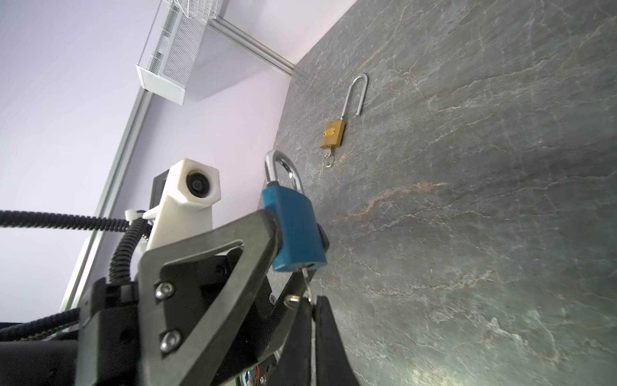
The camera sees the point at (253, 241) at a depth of 0.09 m.
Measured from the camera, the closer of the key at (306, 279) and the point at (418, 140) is the key at (306, 279).
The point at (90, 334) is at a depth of 0.09 m.
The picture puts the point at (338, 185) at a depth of 0.37 m.
